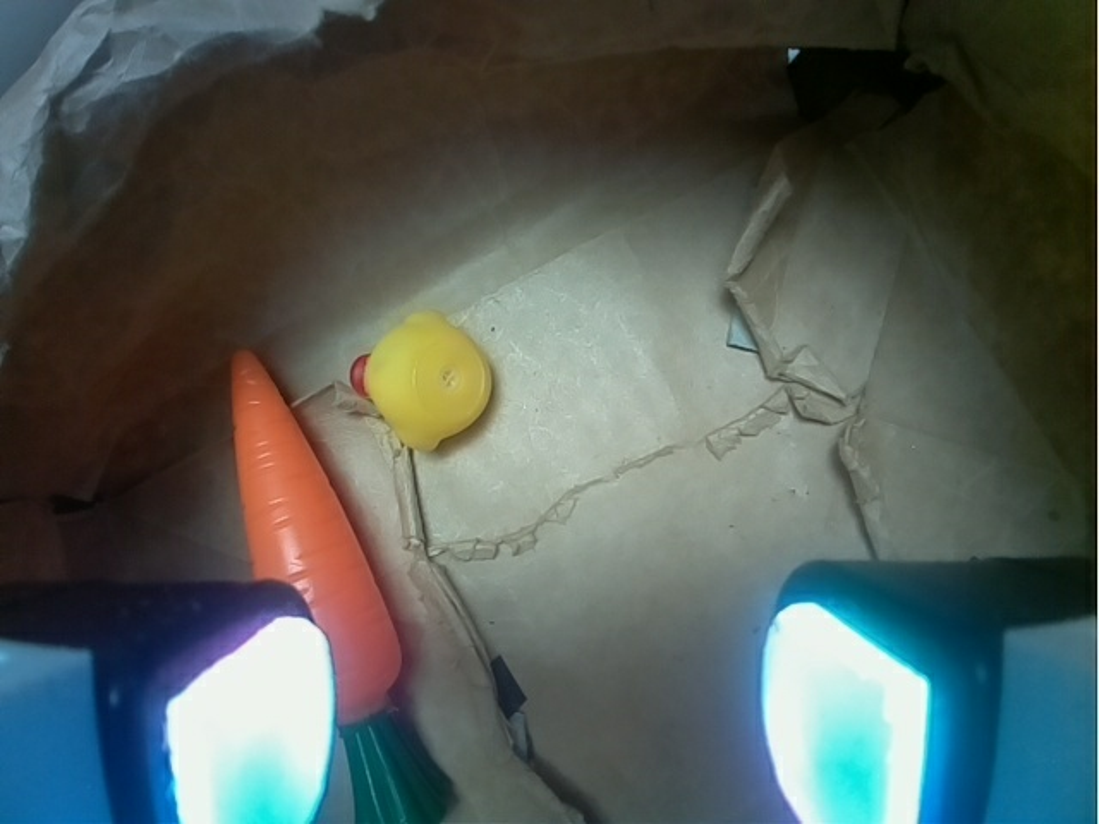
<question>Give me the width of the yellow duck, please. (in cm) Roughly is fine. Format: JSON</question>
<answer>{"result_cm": 3}</answer>
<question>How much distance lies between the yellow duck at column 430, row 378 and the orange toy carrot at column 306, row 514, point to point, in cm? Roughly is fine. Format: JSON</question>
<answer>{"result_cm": 5}</answer>
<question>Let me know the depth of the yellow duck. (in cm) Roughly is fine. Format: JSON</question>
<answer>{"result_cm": 14}</answer>
